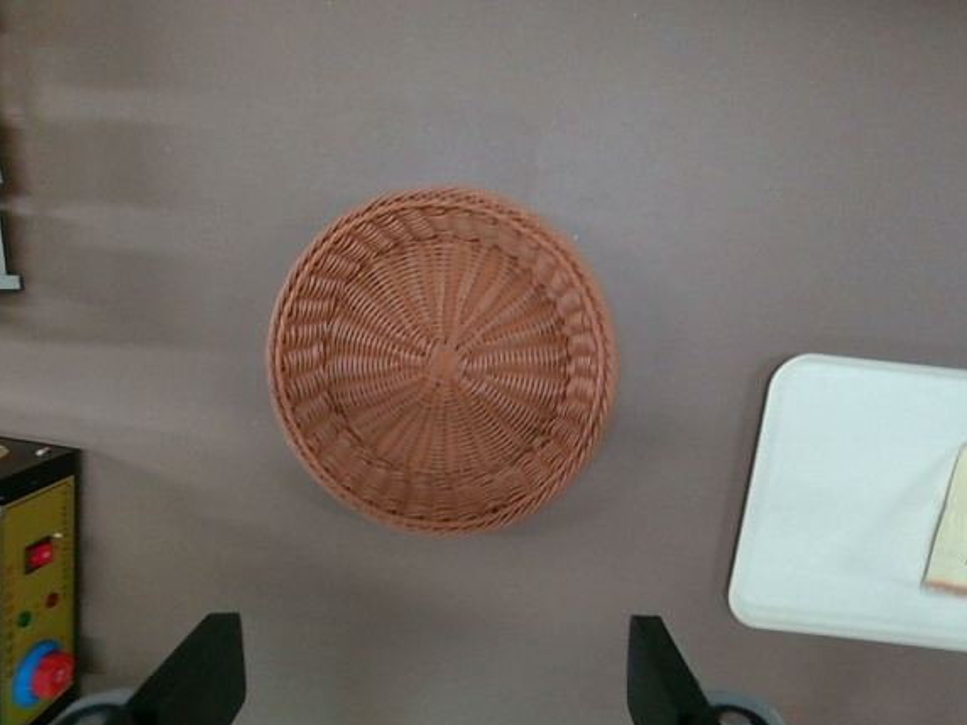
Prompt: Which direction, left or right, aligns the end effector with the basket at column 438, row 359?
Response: Left

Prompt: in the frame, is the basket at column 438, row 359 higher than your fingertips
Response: Yes

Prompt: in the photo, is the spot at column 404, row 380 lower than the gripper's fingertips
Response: No

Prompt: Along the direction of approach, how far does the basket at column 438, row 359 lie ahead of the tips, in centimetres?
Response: ~43.5 centimetres

